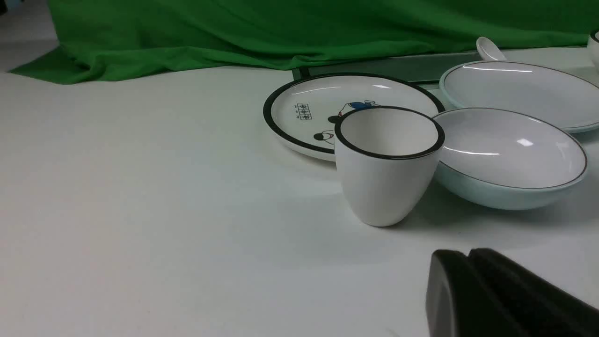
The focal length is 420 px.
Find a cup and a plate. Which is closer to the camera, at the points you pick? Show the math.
Cup: pixel (390, 141), depth ≈ 33.2 cm
Plate: pixel (309, 103), depth ≈ 47.3 cm
Depths: 33.2 < 47.3
Closer: cup
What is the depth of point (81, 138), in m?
0.436
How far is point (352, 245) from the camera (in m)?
0.309
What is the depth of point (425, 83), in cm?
54.2
